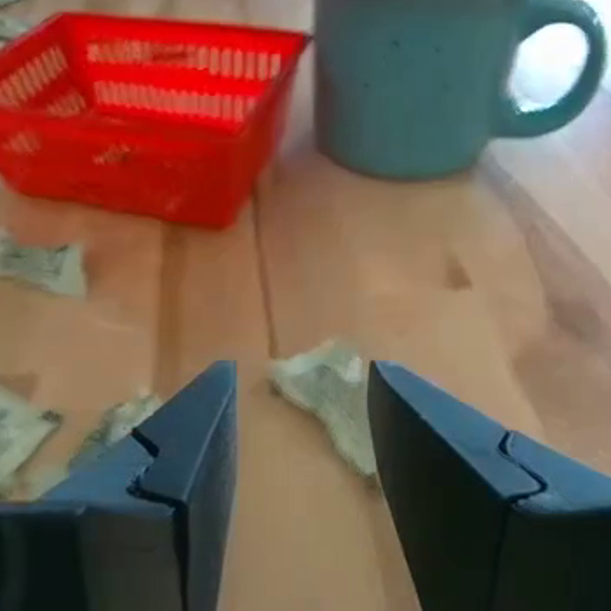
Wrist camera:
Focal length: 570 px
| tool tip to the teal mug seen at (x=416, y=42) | 18.7 centimetres |
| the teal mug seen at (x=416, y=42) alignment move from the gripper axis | 5.4 centimetres right; 7.1 centimetres up |
